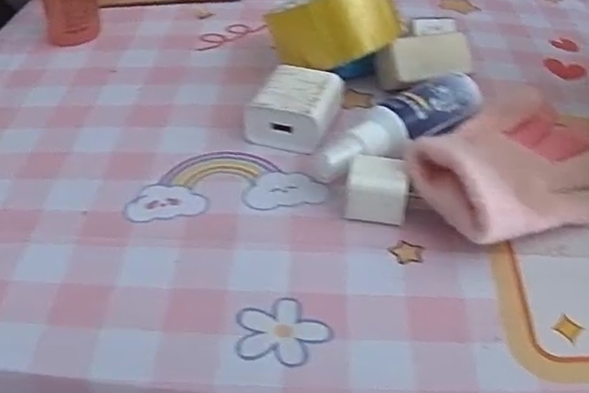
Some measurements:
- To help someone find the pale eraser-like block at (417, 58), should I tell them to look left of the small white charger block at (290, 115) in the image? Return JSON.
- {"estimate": "no"}
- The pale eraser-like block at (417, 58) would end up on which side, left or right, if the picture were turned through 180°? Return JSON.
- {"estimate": "left"}
